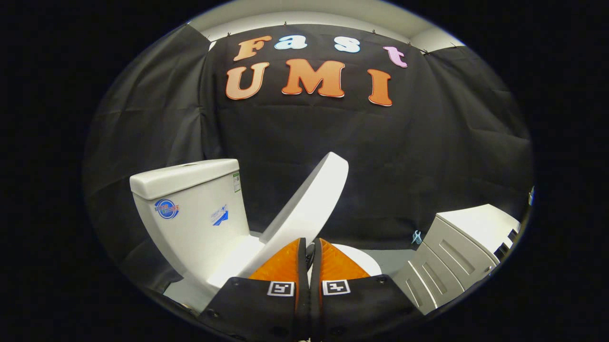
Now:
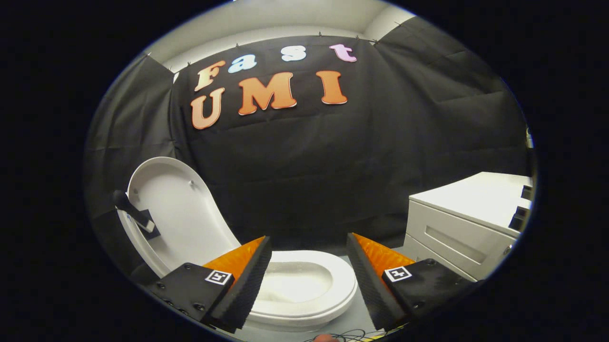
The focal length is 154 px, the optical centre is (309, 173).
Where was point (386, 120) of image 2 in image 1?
[422, 131]
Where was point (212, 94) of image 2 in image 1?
[254, 66]
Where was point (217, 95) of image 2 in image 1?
[259, 69]
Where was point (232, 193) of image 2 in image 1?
[254, 171]
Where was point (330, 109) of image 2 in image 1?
[374, 109]
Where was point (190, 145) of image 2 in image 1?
[218, 113]
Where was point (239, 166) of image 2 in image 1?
[269, 146]
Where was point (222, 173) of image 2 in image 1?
[248, 150]
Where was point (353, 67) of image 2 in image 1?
[402, 73]
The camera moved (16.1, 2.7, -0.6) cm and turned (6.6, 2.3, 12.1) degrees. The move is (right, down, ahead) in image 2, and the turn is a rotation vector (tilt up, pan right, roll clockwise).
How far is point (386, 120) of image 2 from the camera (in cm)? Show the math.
In image 1: (422, 131)
Lens distortion: too large to triangulate
Depth by eye ≈ 96.9 cm
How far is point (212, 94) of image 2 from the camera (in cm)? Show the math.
In image 1: (254, 66)
Lens distortion: too large to triangulate
Depth by eye ≈ 89.6 cm
